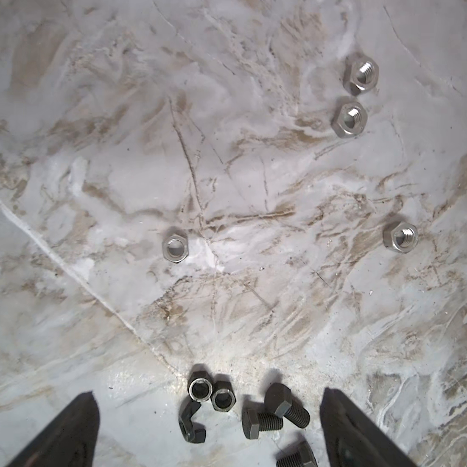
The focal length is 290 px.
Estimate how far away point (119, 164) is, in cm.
24.1
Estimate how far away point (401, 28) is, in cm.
24.5
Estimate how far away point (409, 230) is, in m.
0.249
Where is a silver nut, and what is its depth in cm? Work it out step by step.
Position in the image: (399, 233)
Edge pixels: (383, 237), (418, 237)
Apparent span = 418 - 383 = 35 px
True span ≈ 2.9 cm
Distance = focal length · true span / apparent span = 290 · 2.9 / 35 = 24.0 cm
